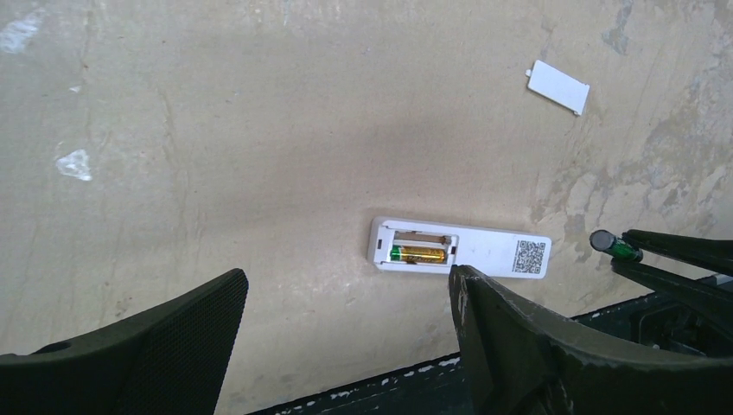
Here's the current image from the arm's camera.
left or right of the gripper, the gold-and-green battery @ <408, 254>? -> Right.
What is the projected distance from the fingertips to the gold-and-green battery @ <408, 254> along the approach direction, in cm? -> 6.9 cm.
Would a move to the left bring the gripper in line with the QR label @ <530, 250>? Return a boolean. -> False
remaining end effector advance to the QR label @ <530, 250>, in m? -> 0.090 m.
